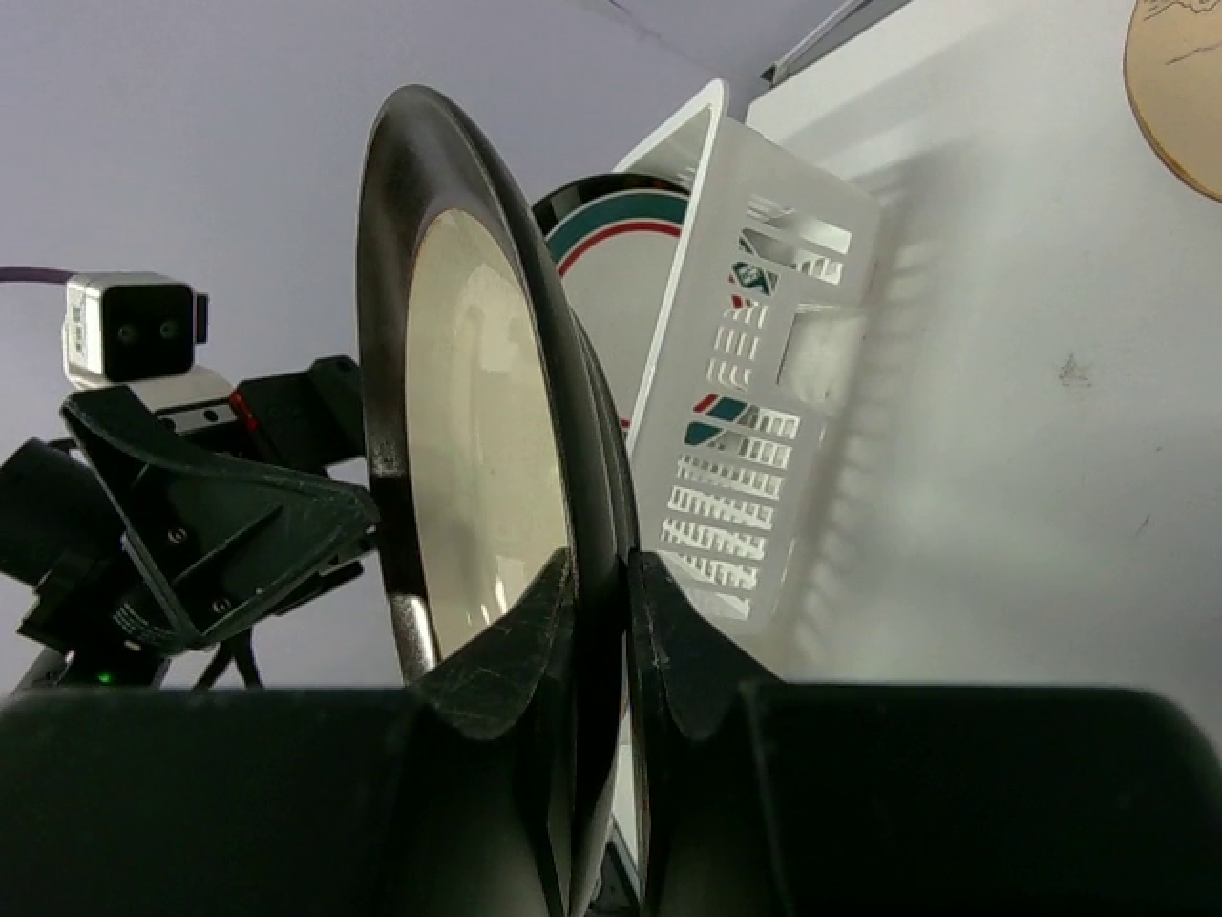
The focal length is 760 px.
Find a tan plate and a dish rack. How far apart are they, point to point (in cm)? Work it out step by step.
Tan plate: at (1173, 48), depth ≈ 29.7 cm
Dish rack: at (778, 237), depth ≈ 45.0 cm
Offset across the image ≈ 12.7 cm
Depth offset = 45.0 − 29.7 = 15.3 cm
Distance = √(offset across the image² + depth offset²) = √(12.7² + 15.3²) = 19.9 cm
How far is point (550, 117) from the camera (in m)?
0.757
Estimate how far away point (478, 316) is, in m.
0.221
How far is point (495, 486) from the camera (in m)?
0.234
